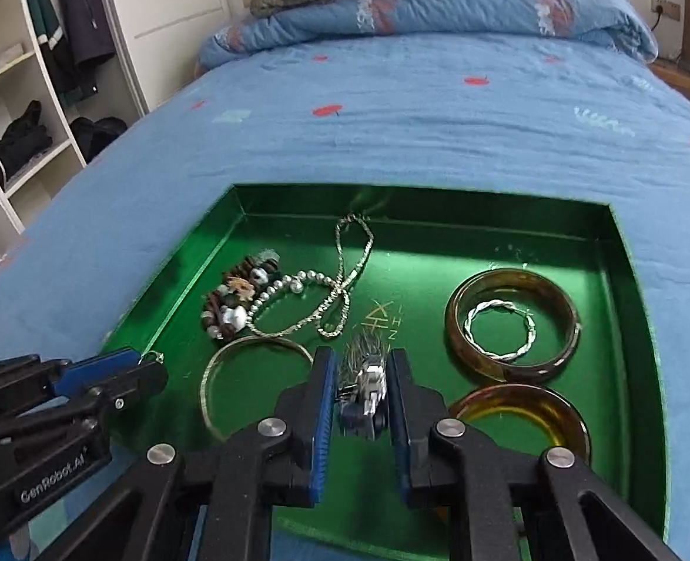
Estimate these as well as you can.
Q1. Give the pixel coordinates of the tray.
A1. <640, 310>

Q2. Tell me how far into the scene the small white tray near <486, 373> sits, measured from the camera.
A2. No small white tray in this image.

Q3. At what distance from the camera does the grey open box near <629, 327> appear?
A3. Not found.

